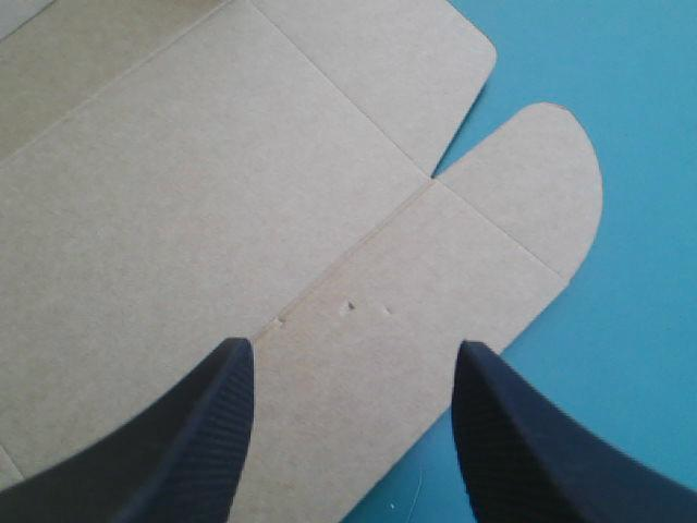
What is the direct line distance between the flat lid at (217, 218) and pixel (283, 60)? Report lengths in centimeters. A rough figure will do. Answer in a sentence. The straight-line distance between the flat lid at (217, 218) and pixel (283, 60) is 12 centimeters.
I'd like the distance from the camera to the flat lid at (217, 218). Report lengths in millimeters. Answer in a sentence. The camera sees the flat lid at (217, 218) at a depth of 315 millimeters.
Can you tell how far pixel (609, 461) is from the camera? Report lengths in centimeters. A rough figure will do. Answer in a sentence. Seen from the camera, pixel (609, 461) lies at a depth of 8 centimeters.
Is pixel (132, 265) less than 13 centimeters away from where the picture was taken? no
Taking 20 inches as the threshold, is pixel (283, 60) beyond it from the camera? no
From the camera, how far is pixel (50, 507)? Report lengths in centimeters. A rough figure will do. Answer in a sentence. Pixel (50, 507) has a depth from the camera of 6 centimeters.
